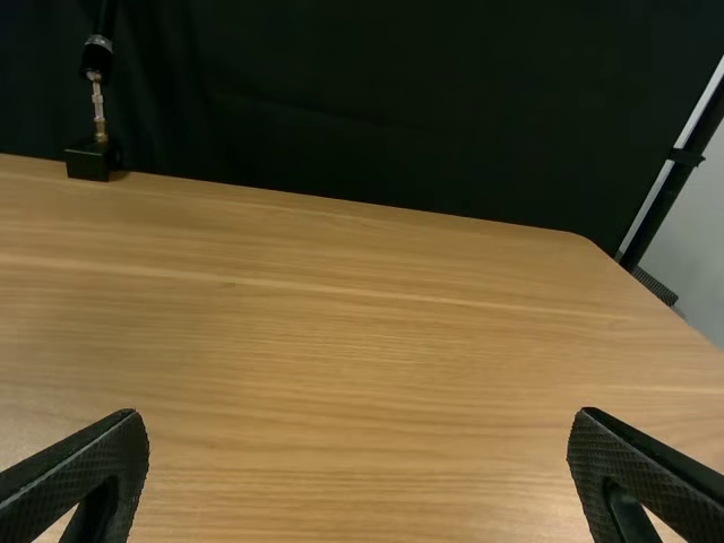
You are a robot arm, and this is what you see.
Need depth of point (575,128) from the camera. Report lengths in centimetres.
around 71.0 cm
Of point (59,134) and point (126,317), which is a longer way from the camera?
point (59,134)
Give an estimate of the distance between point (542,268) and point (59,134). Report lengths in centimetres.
around 70.9 cm
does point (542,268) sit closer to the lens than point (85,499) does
no
